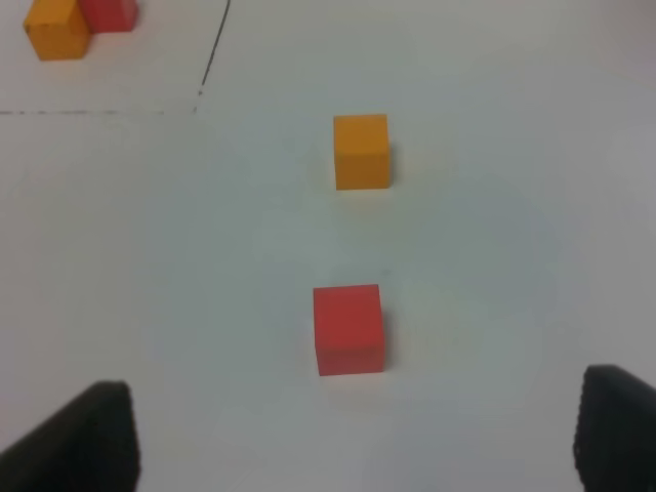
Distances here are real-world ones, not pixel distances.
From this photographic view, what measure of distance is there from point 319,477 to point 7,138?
0.352 meters

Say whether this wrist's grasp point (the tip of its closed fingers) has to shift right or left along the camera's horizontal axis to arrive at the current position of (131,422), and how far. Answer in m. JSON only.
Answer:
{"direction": "left", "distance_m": 0.040}

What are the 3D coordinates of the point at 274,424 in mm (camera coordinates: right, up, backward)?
(-31, -100, -352)

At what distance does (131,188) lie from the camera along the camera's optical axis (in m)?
0.457

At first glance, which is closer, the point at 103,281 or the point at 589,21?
the point at 103,281

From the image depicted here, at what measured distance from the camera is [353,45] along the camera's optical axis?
1.849 ft

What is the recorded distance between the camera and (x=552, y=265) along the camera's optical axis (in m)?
0.420

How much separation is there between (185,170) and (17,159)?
125mm

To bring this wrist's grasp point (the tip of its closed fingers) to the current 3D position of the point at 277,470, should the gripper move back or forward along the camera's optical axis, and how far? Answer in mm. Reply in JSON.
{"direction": "forward", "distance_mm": 216}

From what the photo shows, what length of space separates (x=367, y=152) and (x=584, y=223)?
6.35 inches

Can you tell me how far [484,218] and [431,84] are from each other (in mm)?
148

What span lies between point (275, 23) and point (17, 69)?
227mm

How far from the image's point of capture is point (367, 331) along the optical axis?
0.345 m

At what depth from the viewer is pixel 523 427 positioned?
353 mm

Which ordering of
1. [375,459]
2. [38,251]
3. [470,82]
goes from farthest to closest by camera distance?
[470,82]
[38,251]
[375,459]

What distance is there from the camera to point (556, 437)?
0.350 metres

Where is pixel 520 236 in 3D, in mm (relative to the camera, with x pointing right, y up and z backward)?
(132, 8, -435)

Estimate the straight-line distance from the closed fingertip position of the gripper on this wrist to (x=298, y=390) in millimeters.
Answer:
251

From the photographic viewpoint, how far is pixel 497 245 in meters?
0.430

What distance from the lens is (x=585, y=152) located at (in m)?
0.484

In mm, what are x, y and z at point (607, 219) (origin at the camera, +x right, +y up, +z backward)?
(195, 19, -444)

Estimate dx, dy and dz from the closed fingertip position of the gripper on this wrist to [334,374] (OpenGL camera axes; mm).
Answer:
(0, -45, -249)

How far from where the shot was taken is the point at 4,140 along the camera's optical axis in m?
0.484

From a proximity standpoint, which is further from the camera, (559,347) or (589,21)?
(589,21)

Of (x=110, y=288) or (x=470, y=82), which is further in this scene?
(x=470, y=82)

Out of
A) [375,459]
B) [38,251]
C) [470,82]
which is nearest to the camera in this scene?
[375,459]

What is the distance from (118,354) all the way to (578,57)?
1.480ft
